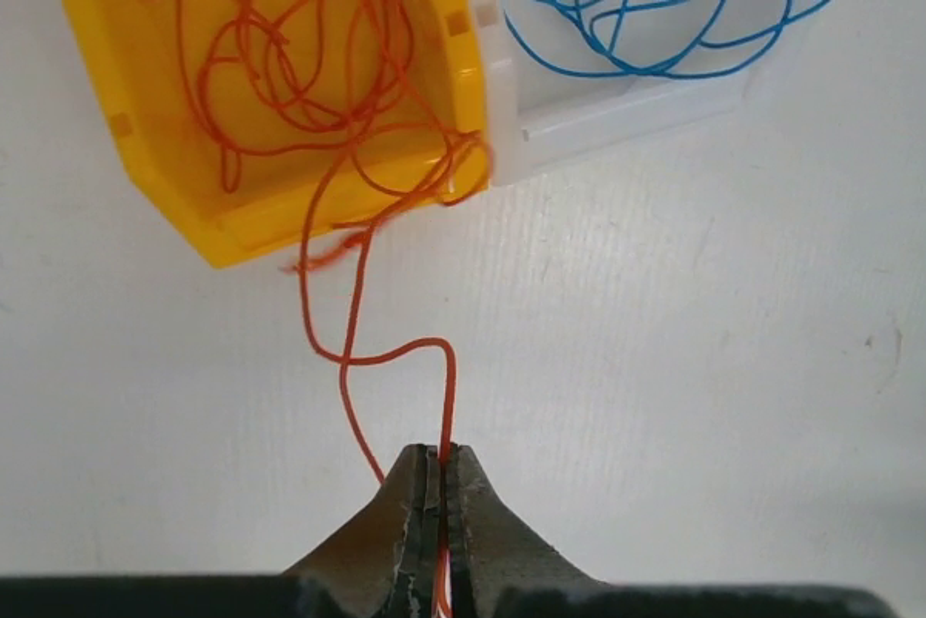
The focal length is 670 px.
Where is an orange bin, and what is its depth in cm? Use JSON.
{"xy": [254, 231], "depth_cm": 26.4}
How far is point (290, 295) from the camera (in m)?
0.312
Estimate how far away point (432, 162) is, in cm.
25.4
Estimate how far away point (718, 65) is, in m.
0.296
